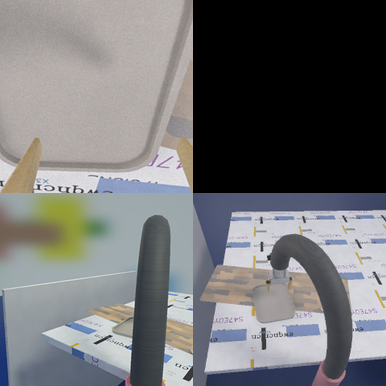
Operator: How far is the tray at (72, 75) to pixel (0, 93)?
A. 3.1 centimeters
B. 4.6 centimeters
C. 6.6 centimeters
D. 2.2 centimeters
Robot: C.
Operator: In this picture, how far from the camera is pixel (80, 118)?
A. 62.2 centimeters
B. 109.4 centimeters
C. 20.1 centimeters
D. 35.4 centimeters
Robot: C.
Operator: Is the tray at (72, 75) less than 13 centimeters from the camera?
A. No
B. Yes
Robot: A.
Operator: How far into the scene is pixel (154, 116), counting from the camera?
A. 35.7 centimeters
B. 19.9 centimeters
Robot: B.
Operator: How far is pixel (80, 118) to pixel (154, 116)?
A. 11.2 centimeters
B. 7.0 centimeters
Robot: B.
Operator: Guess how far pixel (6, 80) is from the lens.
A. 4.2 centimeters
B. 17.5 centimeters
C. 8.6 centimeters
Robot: B.
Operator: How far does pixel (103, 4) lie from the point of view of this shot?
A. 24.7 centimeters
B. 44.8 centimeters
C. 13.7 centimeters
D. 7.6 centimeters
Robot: C.
